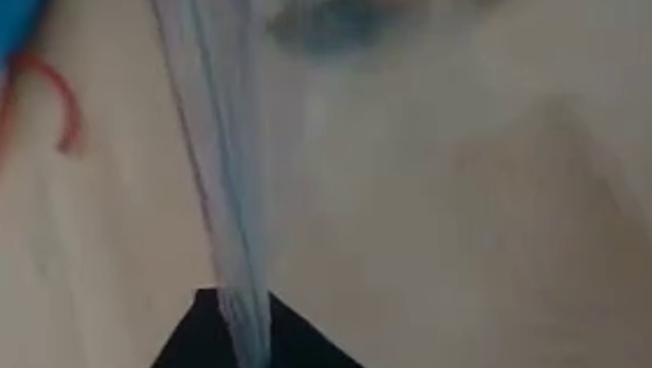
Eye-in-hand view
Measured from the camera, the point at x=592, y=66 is ten inches away.
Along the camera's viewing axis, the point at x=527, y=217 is ten inches out.
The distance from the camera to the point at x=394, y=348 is ten inches.
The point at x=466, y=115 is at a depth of ten inches.
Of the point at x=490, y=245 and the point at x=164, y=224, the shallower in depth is the point at x=490, y=245.
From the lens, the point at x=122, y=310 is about twelve inches away.
